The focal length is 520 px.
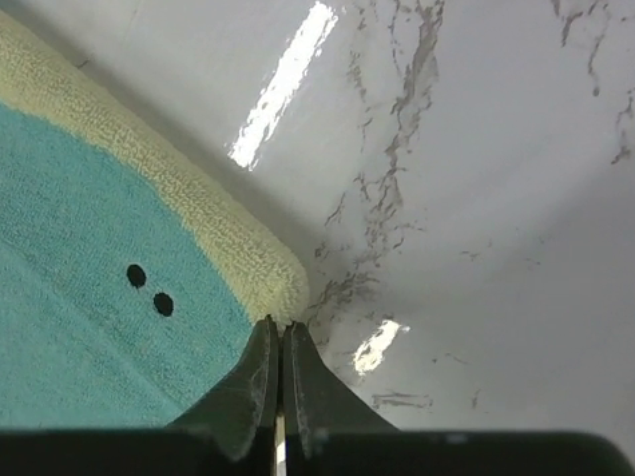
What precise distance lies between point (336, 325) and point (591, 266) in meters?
0.072

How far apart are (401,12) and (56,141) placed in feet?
0.375

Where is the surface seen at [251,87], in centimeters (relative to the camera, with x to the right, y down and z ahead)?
(-1.9, -4.3, 15.0)

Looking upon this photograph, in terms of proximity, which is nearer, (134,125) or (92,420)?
(134,125)

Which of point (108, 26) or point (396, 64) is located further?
point (108, 26)

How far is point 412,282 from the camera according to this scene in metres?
0.151

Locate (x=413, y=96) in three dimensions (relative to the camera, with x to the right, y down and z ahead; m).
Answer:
(0.024, -0.036, 0.136)

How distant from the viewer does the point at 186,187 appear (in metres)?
0.156

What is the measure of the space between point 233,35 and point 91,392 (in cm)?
14.6

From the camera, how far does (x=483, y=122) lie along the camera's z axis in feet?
0.433

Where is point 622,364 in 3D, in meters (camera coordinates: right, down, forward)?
(0.079, 0.033, 0.138)

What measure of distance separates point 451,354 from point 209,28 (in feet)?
0.383

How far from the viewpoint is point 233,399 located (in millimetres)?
90

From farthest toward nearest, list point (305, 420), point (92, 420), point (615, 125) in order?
1. point (92, 420)
2. point (615, 125)
3. point (305, 420)

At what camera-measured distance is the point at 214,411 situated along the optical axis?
0.276 feet

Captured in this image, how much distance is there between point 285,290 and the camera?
0.497 feet

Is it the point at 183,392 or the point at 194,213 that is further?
the point at 183,392

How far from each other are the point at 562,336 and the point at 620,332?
1.4cm

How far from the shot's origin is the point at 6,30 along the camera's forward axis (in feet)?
0.528

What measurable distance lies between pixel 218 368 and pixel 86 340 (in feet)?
0.193

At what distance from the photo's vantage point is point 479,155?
0.135 m

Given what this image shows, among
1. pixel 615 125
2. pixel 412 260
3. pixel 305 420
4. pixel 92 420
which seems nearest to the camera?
pixel 305 420

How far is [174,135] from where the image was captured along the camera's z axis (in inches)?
6.42
